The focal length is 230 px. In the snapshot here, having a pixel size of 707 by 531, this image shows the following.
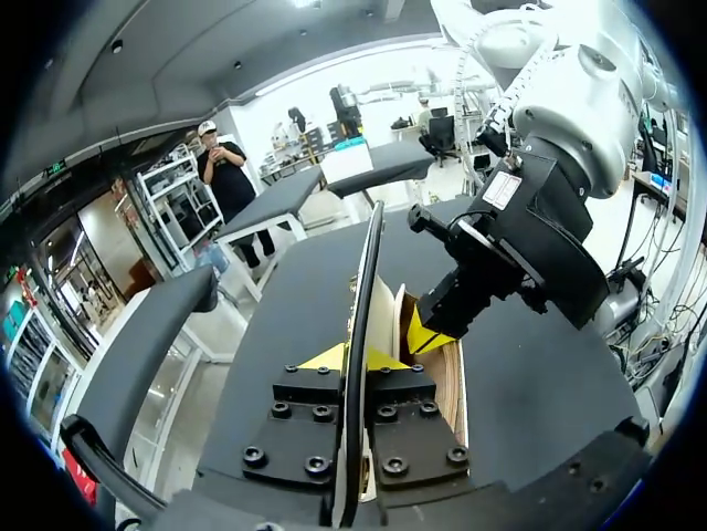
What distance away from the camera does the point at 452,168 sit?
360.9 cm

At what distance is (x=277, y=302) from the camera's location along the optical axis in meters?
0.573

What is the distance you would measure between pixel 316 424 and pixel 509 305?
0.390 meters

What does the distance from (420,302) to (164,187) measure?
13.083 feet

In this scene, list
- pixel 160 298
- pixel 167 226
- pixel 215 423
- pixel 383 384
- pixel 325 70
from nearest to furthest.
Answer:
pixel 383 384 → pixel 215 423 → pixel 160 298 → pixel 167 226 → pixel 325 70

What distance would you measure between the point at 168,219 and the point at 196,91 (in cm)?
283.1

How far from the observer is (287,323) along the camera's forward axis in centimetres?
49.5

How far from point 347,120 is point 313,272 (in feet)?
13.713

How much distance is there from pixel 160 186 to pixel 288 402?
154.70 inches

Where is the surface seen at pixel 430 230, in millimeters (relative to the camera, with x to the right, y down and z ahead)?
(48, -20, 139)

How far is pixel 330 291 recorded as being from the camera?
0.541 m

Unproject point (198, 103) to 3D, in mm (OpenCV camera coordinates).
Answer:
(-3305, -3398, 3279)

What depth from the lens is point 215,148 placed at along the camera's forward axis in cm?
176.0

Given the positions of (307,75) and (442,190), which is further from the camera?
(307,75)

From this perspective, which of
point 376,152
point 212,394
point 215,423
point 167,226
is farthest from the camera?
point 167,226

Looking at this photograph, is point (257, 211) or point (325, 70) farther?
point (325, 70)

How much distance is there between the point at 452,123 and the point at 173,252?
15.590 ft

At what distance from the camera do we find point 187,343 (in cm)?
145.2

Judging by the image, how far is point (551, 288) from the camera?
0.259 feet

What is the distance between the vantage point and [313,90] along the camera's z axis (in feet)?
14.093

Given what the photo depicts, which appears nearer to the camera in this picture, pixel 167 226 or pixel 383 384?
pixel 383 384

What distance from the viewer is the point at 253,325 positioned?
1.712ft

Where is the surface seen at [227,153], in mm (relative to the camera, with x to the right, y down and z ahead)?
(-1210, -1051, 1830)
